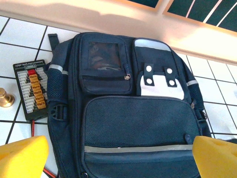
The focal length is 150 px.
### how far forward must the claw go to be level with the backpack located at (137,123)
15.7 centimetres

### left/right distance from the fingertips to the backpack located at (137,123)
3.5 centimetres to the right

